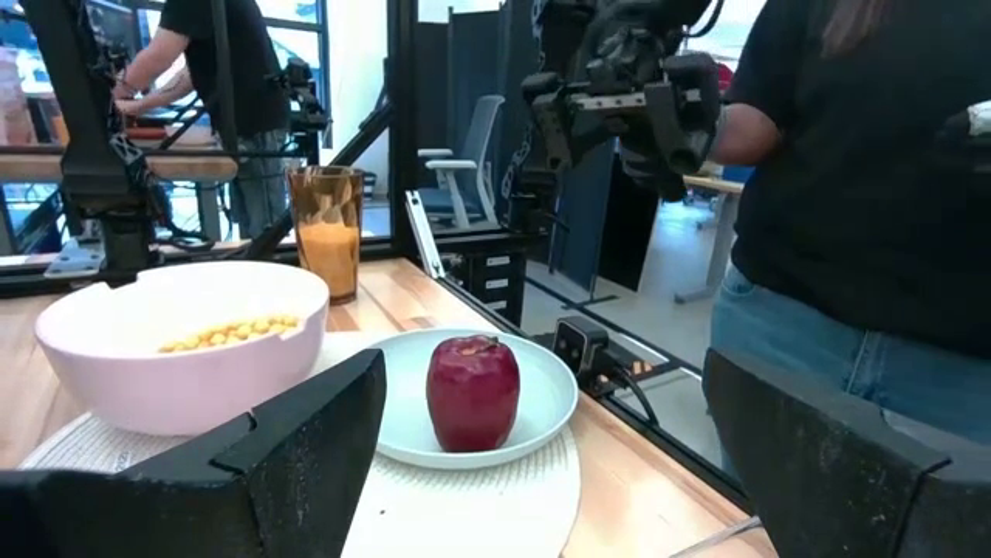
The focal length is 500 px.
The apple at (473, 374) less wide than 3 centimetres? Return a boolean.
false

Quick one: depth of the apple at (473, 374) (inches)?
12.8 inches

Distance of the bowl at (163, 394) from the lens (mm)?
309 millimetres

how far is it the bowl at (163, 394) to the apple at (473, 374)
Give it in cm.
19.3 centimetres

